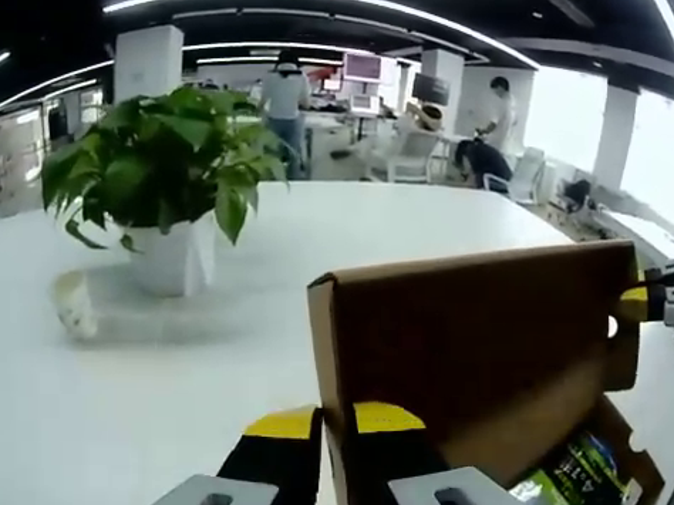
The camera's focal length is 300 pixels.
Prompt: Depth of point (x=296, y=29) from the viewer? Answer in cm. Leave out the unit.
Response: 482.8

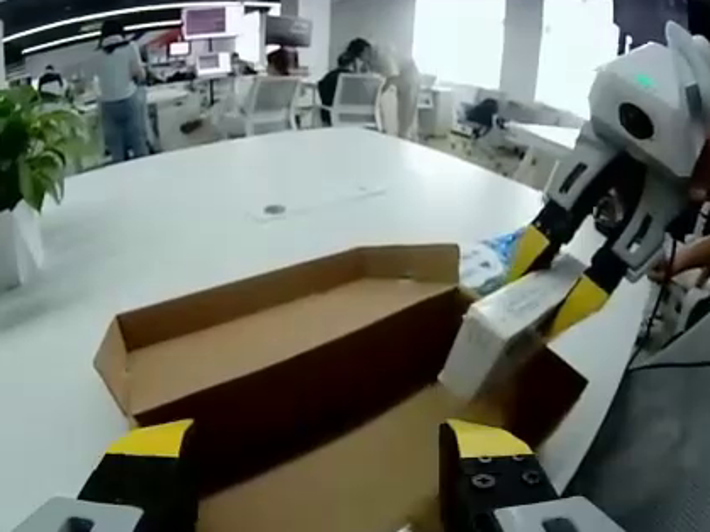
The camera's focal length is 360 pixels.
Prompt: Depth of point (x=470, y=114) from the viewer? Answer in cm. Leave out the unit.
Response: 449.9

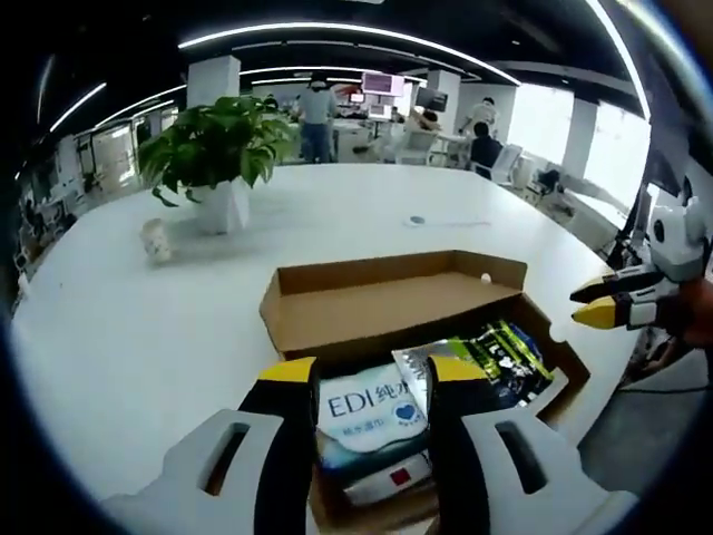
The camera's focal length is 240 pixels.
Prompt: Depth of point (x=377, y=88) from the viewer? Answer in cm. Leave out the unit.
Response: 273.6

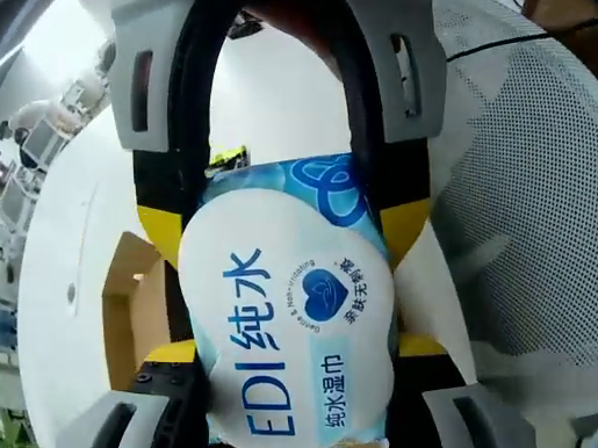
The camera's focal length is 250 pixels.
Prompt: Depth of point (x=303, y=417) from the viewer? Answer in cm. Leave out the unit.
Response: 6.4

